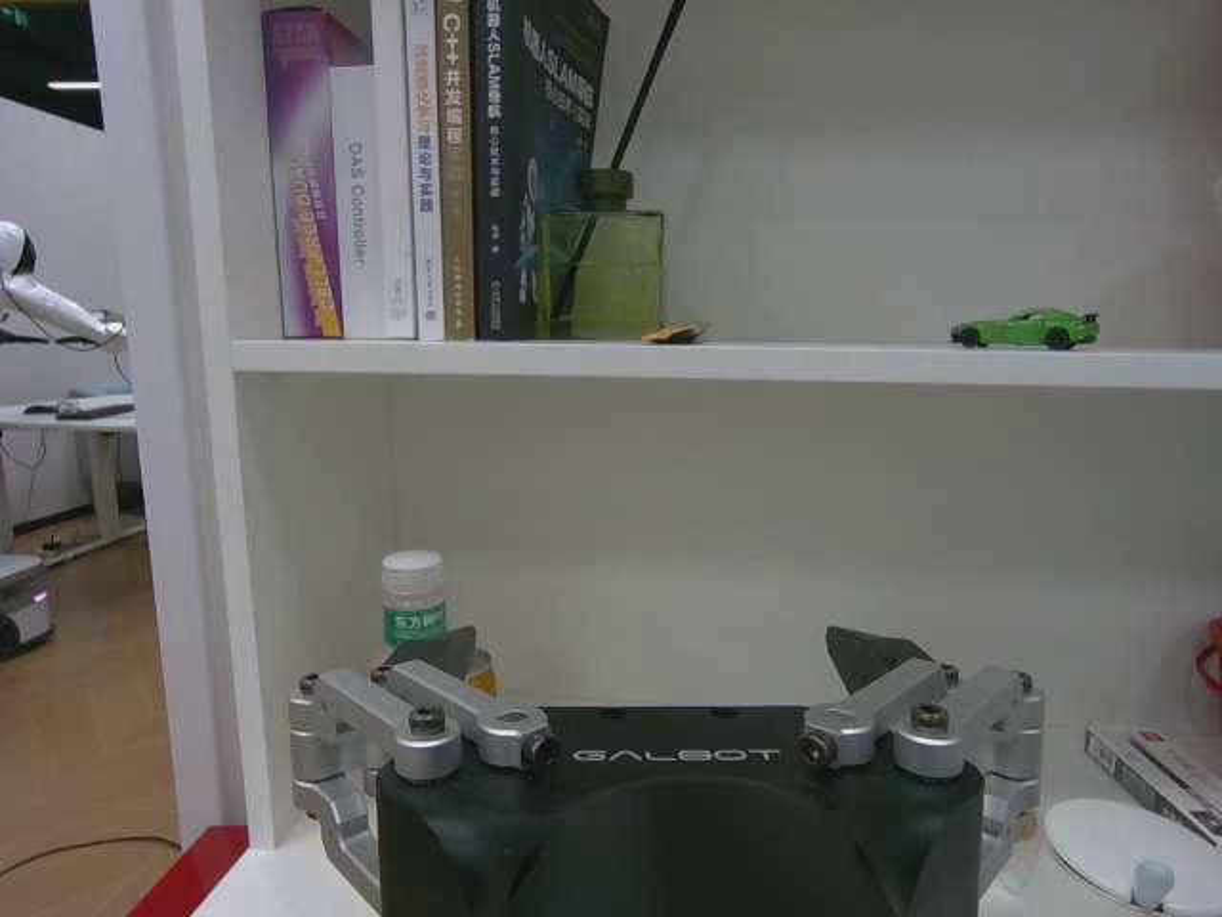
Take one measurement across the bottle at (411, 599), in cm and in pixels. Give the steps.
Real span ≈ 3.8 cm
Edges: (384, 600), (444, 598)
Apparent span = sqrt((444 - 384)^2 + (600 - 598)^2) = 60 px
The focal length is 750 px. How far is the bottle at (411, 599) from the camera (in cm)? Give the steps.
Distance = focal length * real span / apparent span = 750 * 3.8 / 60 = 47.5 cm
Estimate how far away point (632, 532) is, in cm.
69.1
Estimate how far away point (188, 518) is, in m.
0.74
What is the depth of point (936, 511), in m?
0.66
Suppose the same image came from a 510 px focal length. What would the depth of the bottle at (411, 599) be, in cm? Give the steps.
Distance = focal length * real span / apparent span = 510 * 3.8 / 60 = 32.3 cm
